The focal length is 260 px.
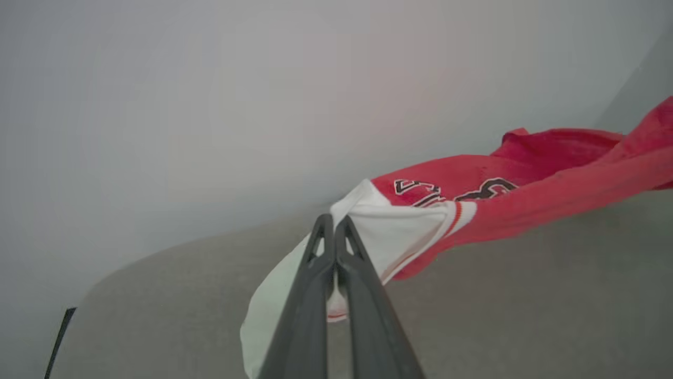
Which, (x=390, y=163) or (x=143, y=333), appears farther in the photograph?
(x=390, y=163)

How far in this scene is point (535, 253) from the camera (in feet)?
0.875

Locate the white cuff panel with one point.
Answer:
[399,237]

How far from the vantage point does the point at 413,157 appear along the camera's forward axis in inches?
19.90

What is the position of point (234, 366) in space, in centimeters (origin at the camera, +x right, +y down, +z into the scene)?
(-8.7, 16.7, 22.4)

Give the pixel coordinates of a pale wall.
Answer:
[210, 105]

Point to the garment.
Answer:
(526, 195)

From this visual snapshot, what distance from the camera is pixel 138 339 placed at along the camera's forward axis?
243 millimetres

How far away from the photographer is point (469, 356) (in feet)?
0.694

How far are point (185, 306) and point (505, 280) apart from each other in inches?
12.91

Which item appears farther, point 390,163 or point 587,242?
point 390,163

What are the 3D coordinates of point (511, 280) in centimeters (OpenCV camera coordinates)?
(18.1, 10.1, 24.9)

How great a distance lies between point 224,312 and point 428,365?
0.197m

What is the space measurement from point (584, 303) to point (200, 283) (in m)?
0.391

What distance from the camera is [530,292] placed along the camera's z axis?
9.43 inches

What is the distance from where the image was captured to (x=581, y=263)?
0.256 metres

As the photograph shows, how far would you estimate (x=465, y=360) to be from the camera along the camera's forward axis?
21.0 cm

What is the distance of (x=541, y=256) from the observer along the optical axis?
0.265 m

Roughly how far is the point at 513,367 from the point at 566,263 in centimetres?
13.0
